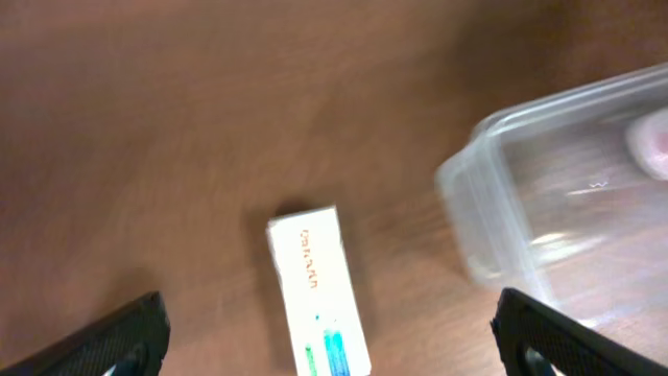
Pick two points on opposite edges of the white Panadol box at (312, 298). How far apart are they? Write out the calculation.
Physical size ~ 4.9 cm
Opposite edges: (285, 304), (352, 290)
Apparent size = sqrt((352 - 285)**2 + (304 - 290)**2) = 68 px
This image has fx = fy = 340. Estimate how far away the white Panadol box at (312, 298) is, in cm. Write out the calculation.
Distance = focal length * physical size / apparent size = 340 * 4.9 / 68 = 24.5 cm
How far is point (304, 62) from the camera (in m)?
0.302
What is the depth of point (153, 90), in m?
0.286
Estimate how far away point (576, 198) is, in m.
0.304
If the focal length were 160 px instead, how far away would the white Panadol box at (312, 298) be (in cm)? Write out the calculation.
Distance = focal length * physical size / apparent size = 160 * 4.9 / 68 = 11.5 cm
